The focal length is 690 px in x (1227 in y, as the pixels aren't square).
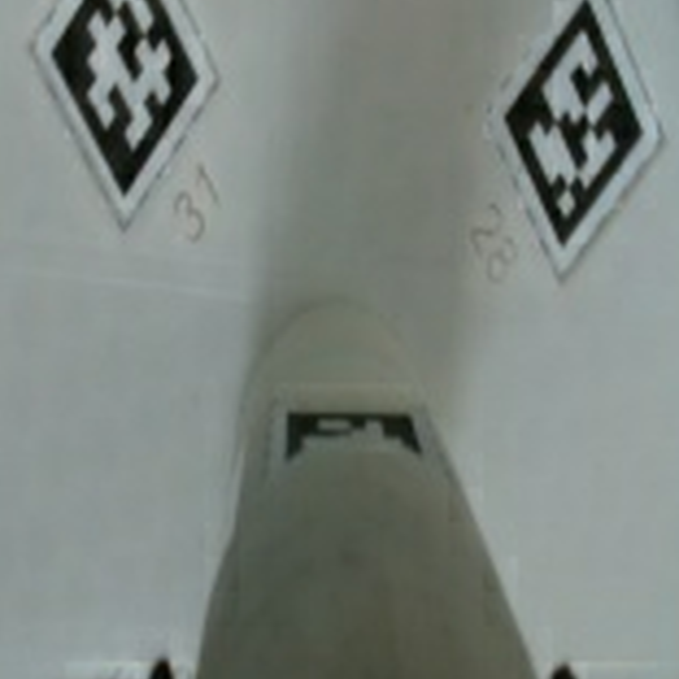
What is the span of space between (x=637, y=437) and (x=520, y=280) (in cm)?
3.2

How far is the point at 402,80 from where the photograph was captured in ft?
0.44

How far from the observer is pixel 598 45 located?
13.6 cm

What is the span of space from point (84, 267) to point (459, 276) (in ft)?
0.25

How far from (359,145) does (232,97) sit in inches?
0.99

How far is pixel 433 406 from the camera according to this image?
0.14 meters

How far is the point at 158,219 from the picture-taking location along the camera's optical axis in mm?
136

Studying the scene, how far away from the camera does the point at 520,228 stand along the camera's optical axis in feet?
0.46

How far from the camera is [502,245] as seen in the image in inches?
5.53

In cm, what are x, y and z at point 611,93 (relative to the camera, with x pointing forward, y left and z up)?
(13.8, -5.3, 2.7)

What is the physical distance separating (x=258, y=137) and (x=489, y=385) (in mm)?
55

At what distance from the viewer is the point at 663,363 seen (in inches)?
5.73

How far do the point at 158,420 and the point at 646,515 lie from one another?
0.10m

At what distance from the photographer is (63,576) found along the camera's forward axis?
0.471ft

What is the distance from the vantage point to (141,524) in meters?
0.14

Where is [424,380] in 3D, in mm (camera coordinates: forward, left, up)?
(143, -18, -5)

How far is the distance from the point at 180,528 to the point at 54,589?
28 mm

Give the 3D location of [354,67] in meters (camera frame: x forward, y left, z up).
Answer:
(0.134, -0.003, 0.030)
